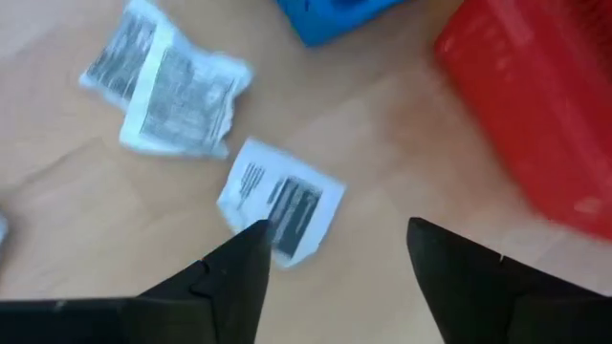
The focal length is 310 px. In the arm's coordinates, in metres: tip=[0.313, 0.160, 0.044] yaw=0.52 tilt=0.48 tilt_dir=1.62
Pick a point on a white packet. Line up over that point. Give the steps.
White packet: at (282, 200)
Spot straight below the gripper: (307, 220)
Error right in the image ≈ -0.014 m
Error up in the image ≈ 0.010 m
Image right, in the arm's axes = (cos(yaw), sin(yaw)) = (cos(0.52), sin(0.52)) = (0.868, 0.497)
Image up, in the arm's axes = (-sin(yaw), cos(yaw)) = (-0.497, 0.868)
Move = error right × image right + error up × image up = -0.014 × (0.868, 0.497) + 0.010 × (-0.497, 0.868) = (-0.017, 0.002) m
New position = tip + move = (0.313, 0.160) + (-0.017, 0.002) = (0.296, 0.162) m
Distance to move = √((-0.017)² + 0.002²) = 0.017 m
Lined up already (within 0.02 m)? 0.017 < 0.02, so yes
